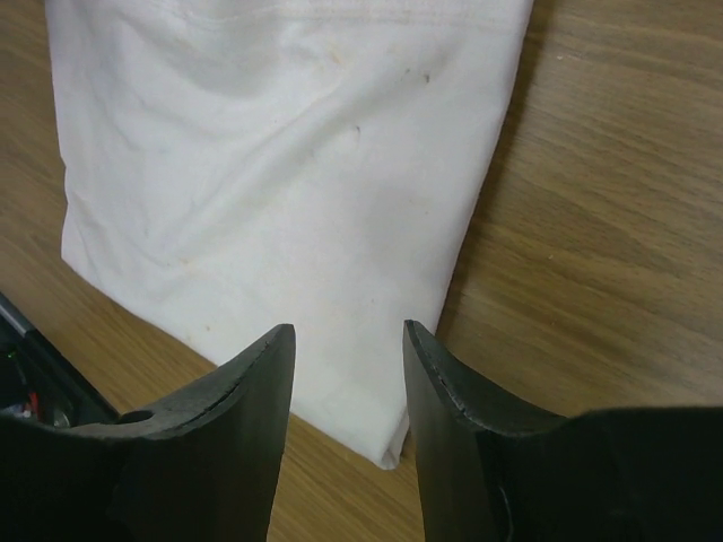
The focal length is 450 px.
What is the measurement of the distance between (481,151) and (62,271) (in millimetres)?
381

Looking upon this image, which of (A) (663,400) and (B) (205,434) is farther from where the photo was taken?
(A) (663,400)

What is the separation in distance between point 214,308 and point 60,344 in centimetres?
25.6

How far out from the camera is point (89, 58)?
0.919 feet

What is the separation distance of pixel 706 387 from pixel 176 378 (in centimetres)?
32.1

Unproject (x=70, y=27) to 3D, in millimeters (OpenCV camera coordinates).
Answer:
(-187, -157, 282)

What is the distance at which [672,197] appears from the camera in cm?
14.9

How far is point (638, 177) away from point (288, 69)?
0.15 m

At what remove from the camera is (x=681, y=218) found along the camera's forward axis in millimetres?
149

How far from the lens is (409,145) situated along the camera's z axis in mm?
183

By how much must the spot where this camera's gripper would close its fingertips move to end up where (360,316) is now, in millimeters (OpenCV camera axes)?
(4, 1, 69)

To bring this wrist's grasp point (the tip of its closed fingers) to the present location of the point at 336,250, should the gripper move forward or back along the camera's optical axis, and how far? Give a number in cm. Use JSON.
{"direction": "forward", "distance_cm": 6.6}

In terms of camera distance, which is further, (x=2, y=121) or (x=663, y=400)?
(x=2, y=121)

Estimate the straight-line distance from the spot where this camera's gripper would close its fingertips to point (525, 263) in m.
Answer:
0.08

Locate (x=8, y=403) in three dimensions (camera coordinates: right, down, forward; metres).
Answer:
(-0.363, 0.132, 0.451)

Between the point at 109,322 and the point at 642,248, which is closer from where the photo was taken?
the point at 642,248

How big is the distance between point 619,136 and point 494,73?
4.9 centimetres

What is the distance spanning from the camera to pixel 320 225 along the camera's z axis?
8.54 inches

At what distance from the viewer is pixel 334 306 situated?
225 mm

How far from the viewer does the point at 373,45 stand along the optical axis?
0.18 meters

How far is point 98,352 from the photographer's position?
1.280 feet

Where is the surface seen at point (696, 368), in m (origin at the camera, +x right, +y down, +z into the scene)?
(0.119, 0.034, 0.158)

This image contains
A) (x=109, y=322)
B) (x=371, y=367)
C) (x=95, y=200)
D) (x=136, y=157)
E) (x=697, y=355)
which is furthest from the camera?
(x=109, y=322)

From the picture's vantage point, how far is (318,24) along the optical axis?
0.629 ft

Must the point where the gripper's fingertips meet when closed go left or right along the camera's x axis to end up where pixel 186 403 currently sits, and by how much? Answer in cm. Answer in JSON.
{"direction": "left", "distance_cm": 2.7}

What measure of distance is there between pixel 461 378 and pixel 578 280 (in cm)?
10.1

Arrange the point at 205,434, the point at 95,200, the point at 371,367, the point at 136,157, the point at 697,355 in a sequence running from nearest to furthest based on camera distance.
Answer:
the point at 205,434
the point at 697,355
the point at 371,367
the point at 136,157
the point at 95,200
